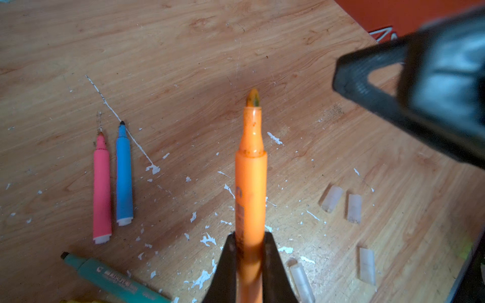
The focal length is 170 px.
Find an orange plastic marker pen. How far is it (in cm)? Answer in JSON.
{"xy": [251, 156], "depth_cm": 7.4}
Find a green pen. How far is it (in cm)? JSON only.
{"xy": [91, 269], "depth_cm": 16.7}
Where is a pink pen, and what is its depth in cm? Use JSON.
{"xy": [101, 198], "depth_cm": 19.0}
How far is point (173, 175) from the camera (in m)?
0.223
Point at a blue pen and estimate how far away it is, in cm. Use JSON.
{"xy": [123, 158], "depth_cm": 20.9}
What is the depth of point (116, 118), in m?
0.237
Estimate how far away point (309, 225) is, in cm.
22.9
